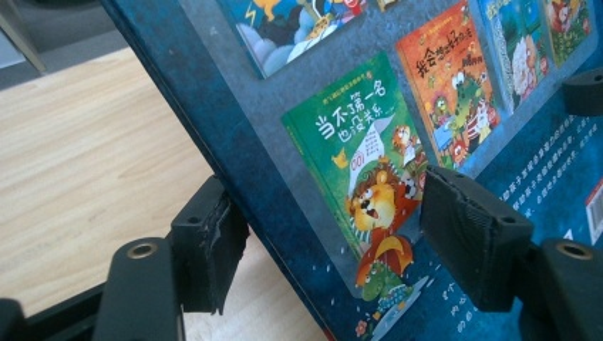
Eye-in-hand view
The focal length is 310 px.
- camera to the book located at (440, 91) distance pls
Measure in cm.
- About 10.2 centimeters
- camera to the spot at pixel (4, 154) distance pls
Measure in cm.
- About 28.4 centimeters
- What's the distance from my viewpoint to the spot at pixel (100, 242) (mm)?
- About 240 millimeters
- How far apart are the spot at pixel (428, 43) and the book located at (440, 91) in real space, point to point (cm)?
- About 1.6 centimeters
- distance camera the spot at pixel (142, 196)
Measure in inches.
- About 10.4 inches
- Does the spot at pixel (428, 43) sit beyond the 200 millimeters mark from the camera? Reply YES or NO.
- NO
